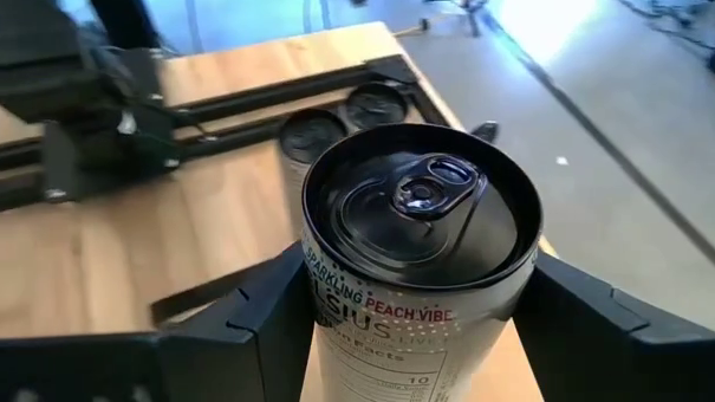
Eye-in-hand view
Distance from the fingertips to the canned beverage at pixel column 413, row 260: four centimetres.
